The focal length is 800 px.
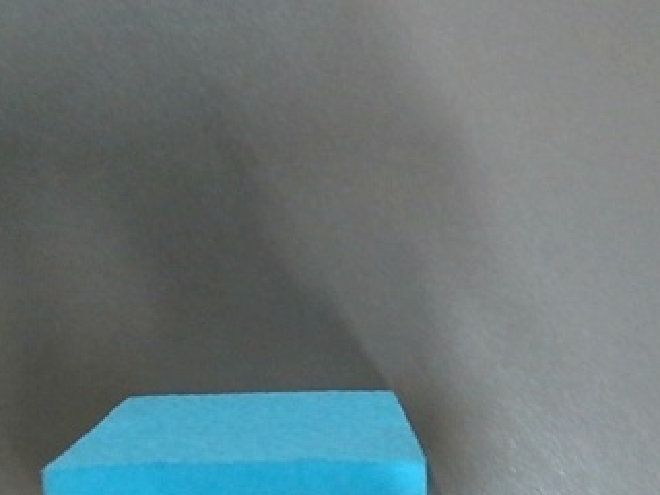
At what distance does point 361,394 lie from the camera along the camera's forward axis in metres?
0.173

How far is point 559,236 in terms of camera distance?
6.98 inches

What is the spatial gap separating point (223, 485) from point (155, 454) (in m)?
0.013

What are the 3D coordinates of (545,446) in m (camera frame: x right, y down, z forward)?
(0.047, 0.044, 0.176)

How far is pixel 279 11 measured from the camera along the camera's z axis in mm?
178

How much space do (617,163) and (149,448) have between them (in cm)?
11.7

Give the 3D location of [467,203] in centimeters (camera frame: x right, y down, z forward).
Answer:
(3.0, -1.0, 17.7)

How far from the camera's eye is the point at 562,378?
0.177 m

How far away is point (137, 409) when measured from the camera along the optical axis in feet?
0.537

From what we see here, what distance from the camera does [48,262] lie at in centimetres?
17.7

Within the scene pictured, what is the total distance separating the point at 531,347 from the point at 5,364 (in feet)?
0.384

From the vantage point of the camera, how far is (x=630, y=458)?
0.579 feet

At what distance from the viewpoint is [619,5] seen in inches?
7.01

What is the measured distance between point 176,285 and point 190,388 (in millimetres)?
23

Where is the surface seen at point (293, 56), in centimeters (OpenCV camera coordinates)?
(-0.8, -4.2, 17.8)

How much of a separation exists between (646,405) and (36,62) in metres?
0.156

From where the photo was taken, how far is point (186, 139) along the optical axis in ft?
0.582

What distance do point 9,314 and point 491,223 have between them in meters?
0.109
